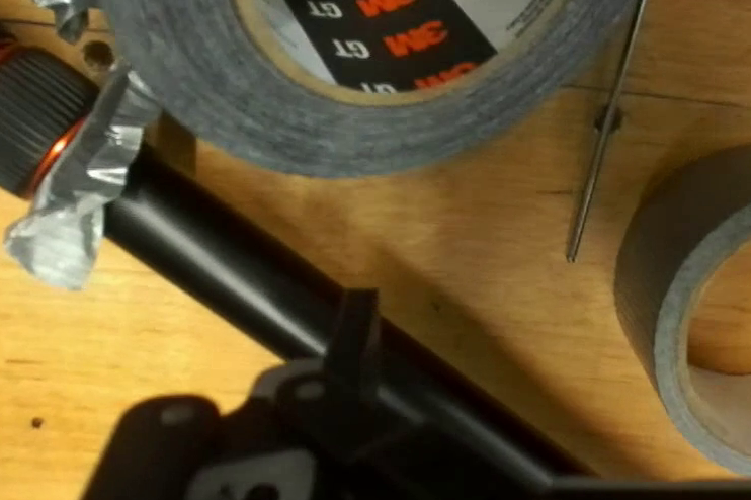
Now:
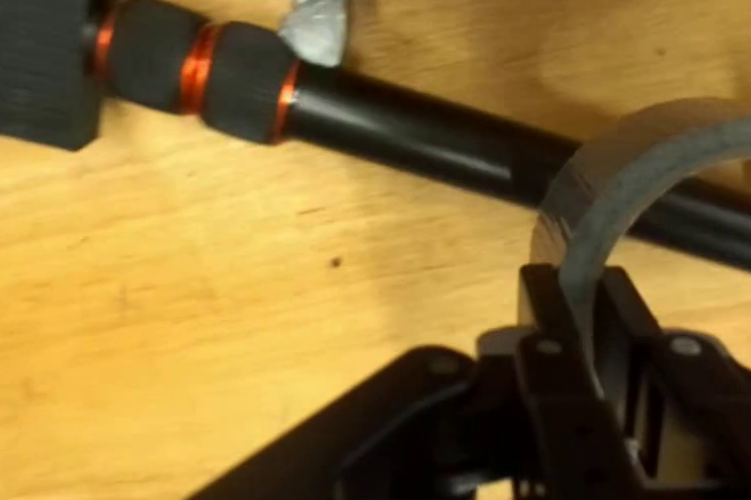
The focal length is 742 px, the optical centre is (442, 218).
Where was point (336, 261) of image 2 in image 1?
[37, 421]
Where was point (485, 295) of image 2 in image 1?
hidden
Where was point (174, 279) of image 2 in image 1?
out of view
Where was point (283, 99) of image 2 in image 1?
moved
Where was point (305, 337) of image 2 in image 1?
out of view
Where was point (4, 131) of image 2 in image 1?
out of view
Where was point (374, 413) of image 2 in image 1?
on the gripper
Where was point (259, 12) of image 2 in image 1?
hidden
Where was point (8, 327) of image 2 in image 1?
out of view
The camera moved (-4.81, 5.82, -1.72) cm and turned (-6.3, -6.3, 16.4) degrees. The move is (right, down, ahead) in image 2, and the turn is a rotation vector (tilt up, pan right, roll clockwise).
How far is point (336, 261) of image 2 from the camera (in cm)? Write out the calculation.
Same point in image 1: (37, 421)
Lens distortion: small
Corrected for the turn = (37, 421) rotated by (6.3, 6.3, -16.4) degrees = (202, 415)
Parallax in y = 415 - 261 = 154 px
Pixels from centre = 415 - 218 = 197 px
Depth = (focal length * move down - pixels from centre * move ahead) / parallax = (742 * 5.82 - 197 * (-1.72)) / 154 = (4318.44 - (-338.84)) / 154 = 4657.28 / 154 = 30.2 cm
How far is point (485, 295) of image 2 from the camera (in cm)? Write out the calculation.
Same point in image 1: hidden, so can't triangulate
Depth by eye: about 30.8 cm
